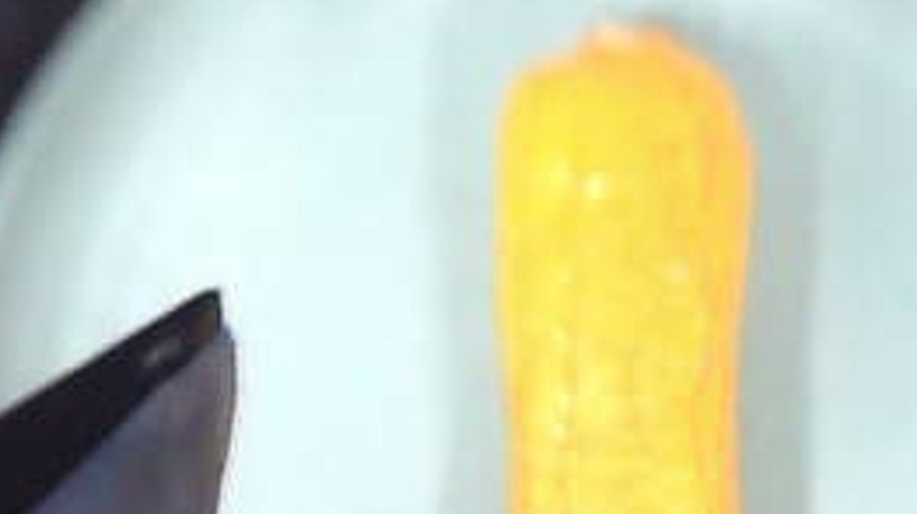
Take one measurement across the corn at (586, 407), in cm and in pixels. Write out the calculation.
Physical size ≈ 3.4 cm
Edge pixels: (502, 407), (736, 407)
Size in the image = 736 - 502 = 234 px
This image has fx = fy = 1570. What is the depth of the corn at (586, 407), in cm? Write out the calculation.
Depth = focal length * physical size / size in the image = 1570 * 3.4 / 234 = 22.8 cm
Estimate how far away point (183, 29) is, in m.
0.26
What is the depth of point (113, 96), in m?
0.26
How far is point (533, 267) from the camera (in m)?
0.23
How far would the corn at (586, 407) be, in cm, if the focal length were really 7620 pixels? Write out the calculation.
Depth = focal length * physical size / size in the image = 7620 * 3.4 / 234 = 110.7 cm
